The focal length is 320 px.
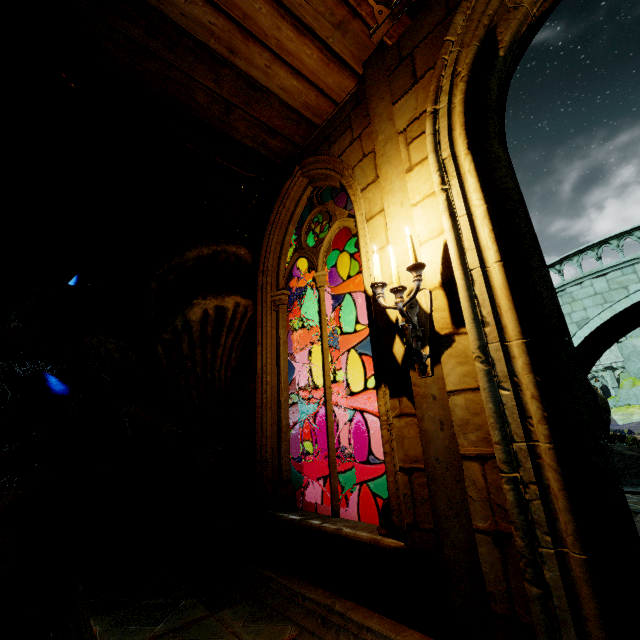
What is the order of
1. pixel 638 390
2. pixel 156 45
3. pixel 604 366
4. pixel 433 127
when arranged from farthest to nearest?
1. pixel 604 366
2. pixel 638 390
3. pixel 156 45
4. pixel 433 127

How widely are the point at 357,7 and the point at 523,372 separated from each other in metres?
3.38

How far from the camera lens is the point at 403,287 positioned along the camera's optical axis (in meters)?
2.27

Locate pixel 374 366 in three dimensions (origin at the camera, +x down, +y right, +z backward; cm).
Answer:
(41, 48, -281)

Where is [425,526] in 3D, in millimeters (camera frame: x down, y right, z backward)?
(1389, 710, -2152)

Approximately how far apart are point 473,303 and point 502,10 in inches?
91.8

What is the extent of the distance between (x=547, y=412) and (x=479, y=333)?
1.74ft

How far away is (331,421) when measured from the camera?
3.42 meters

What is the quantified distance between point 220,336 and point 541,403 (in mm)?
3609

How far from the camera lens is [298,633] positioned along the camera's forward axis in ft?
7.99

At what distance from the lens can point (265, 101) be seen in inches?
151

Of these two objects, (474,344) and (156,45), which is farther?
(156,45)

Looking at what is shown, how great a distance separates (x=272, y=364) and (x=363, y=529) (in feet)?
7.26

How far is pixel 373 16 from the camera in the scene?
2.95 m

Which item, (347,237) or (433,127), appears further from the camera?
(347,237)

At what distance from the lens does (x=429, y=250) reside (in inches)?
94.3

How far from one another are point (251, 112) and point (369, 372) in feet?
17.5

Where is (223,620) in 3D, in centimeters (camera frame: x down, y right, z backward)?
(251, -81, -268)

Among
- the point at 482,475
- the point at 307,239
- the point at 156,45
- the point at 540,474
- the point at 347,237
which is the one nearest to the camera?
the point at 540,474

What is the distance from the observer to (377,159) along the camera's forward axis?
3029 mm

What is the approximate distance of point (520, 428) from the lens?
1719 mm

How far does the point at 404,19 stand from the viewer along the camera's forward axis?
2980 mm

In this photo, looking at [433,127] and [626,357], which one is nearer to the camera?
[433,127]
